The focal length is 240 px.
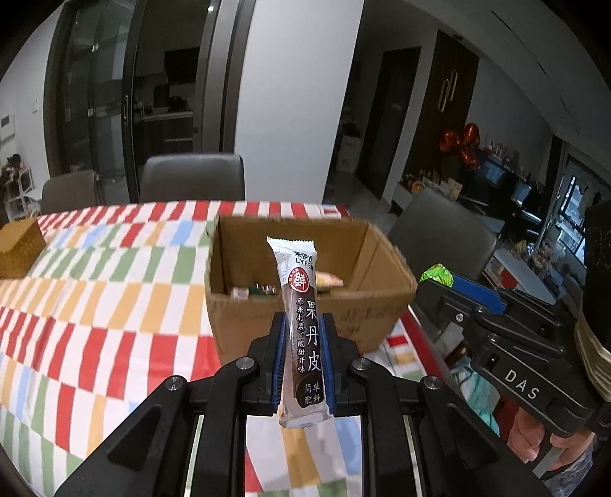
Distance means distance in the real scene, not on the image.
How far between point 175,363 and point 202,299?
127 millimetres

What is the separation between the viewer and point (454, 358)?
1.350 feet

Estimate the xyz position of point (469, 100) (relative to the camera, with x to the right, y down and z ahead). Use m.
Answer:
(1.895, -1.805, 1.680)

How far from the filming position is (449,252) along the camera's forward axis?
2.169 ft

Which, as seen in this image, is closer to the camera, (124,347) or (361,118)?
(124,347)

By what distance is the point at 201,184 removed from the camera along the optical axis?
0.701 m

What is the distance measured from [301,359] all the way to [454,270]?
722 millimetres

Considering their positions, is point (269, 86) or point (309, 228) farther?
point (269, 86)

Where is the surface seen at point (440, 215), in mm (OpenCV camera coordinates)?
(472, -153, 696)

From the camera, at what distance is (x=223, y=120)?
1.109m

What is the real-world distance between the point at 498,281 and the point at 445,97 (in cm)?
186.9

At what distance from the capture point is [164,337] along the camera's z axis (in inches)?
11.82

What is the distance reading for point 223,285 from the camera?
34.1 centimetres

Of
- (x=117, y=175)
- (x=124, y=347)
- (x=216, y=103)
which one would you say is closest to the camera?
(x=124, y=347)

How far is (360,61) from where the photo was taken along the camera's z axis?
8.861 feet

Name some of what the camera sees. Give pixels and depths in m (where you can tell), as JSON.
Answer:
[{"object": "open cardboard box", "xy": [248, 319], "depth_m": 0.218}, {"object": "woven basket", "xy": [19, 249]}]

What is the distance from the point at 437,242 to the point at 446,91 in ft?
7.026

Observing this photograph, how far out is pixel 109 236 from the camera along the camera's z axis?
17.62 inches
